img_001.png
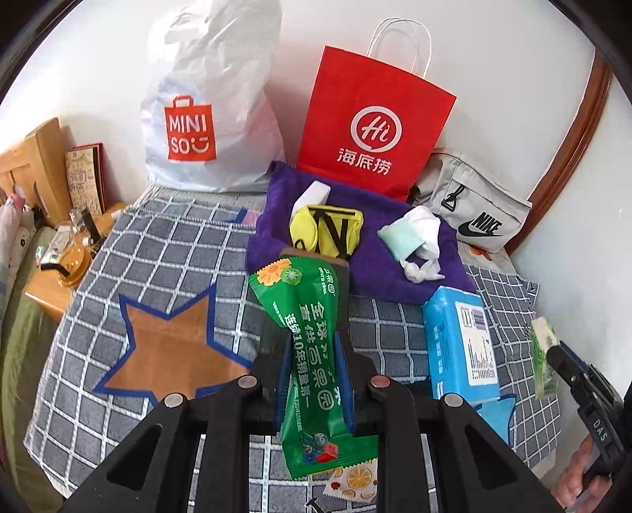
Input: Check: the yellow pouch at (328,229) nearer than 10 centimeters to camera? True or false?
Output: false
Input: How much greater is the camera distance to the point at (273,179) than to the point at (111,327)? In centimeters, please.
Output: About 17.5 centimeters.
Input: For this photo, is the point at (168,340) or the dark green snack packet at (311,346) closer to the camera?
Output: I'd say the dark green snack packet at (311,346).
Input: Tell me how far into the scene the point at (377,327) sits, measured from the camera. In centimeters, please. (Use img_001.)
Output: Maybe 30.4 centimeters.
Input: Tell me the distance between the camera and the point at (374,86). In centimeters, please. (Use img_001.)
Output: Somewhere near 28.1 centimeters.
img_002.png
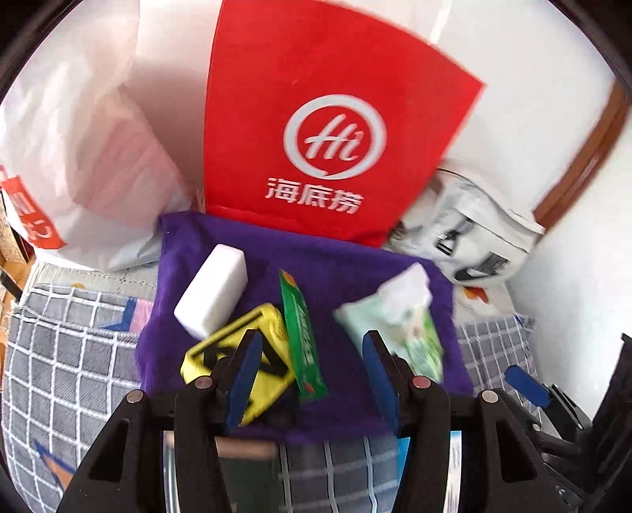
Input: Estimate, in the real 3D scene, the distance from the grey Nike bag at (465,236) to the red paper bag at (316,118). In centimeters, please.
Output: Looks like 26.5 centimeters.
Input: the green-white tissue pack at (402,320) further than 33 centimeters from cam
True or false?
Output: false
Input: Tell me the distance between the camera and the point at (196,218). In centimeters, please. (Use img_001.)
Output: About 33.7 centimeters.
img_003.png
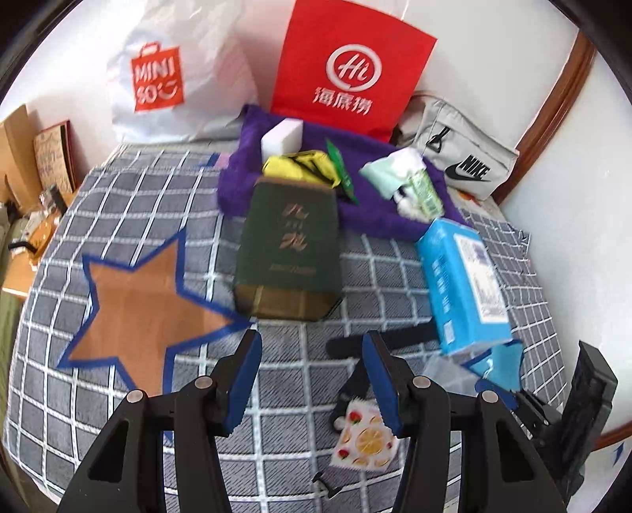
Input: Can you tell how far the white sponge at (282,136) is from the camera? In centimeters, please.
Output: Its depth is about 27.7 centimeters.
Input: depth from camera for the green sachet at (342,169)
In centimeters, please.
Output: It's roughly 30.8 centimeters from the lens.
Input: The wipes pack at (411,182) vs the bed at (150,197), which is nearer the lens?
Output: The bed sits closer.
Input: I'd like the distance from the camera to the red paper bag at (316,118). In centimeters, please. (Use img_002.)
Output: About 16.7 centimeters from the camera.
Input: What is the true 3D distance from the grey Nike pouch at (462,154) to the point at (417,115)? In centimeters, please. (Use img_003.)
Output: About 12.3 centimeters.
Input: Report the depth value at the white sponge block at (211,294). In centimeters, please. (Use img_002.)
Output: About 18.8 centimeters from the camera.
